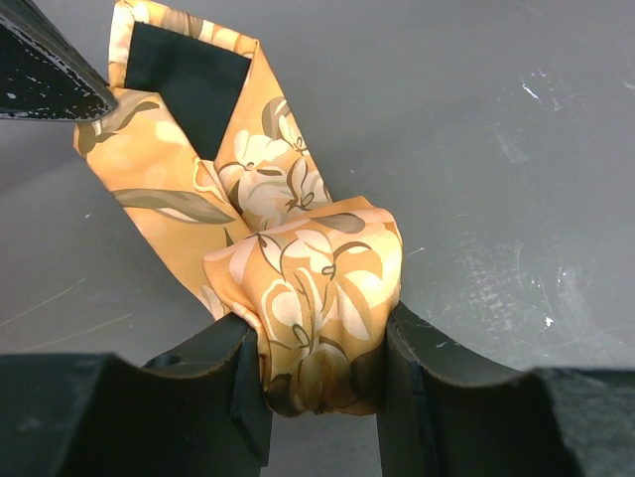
Query: How far away from the viewer does point column 562, row 414 sit?
Result: 0.032 m
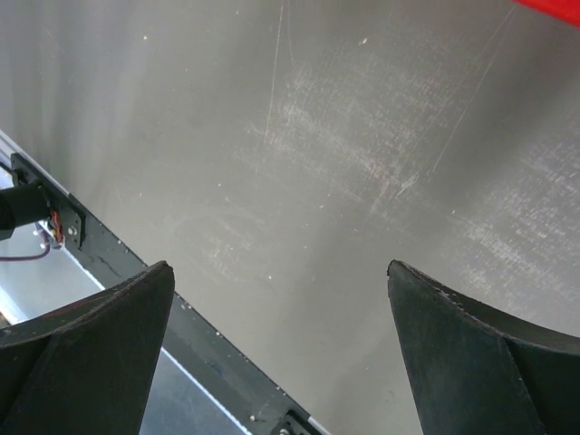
Query: How far away from the viewer does point column 45, row 359 sit?
Result: 0.068 m
